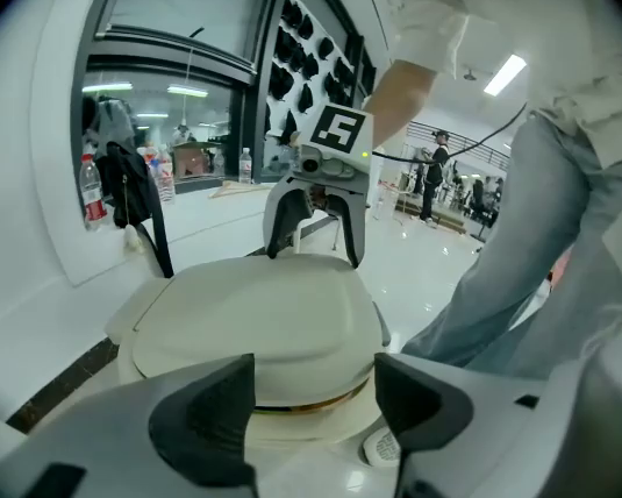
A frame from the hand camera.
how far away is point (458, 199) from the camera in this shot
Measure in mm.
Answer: 3073 mm
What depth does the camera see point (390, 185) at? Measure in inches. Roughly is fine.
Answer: 104 in
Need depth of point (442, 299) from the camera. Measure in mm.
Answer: 1066 mm
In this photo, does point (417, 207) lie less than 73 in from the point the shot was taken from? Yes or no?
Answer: no
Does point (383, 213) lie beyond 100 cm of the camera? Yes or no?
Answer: yes
